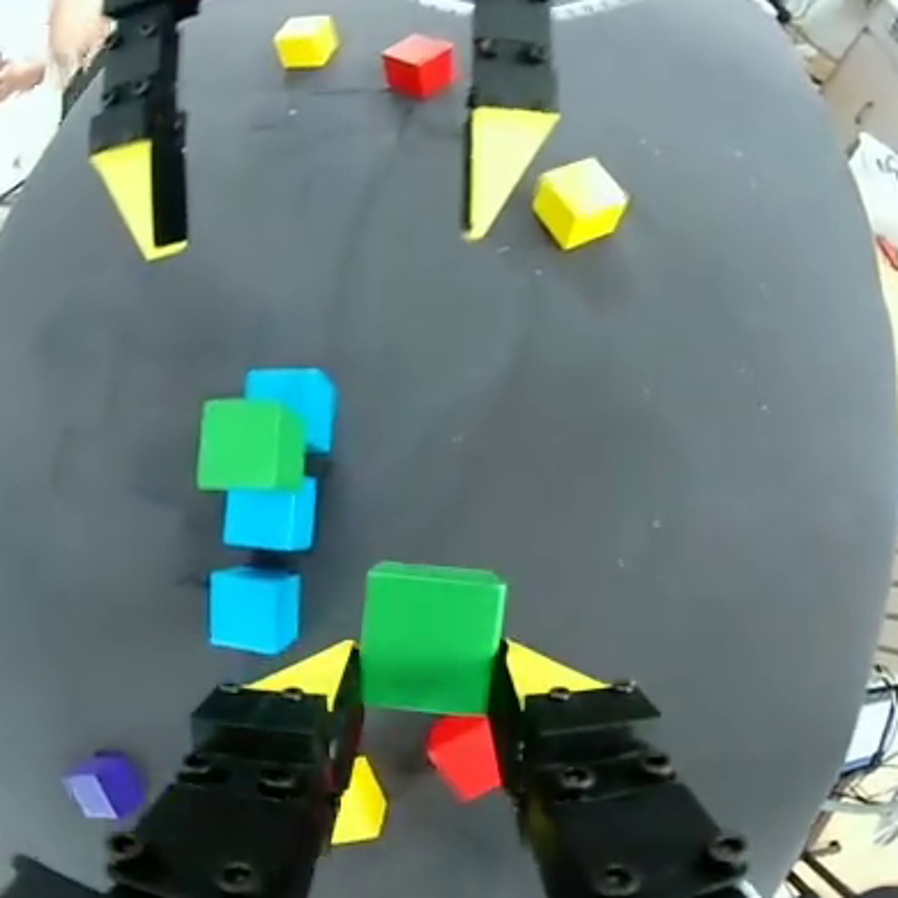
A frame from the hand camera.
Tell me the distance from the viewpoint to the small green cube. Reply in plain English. It's about 3.9 inches away.
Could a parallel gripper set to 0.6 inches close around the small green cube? no
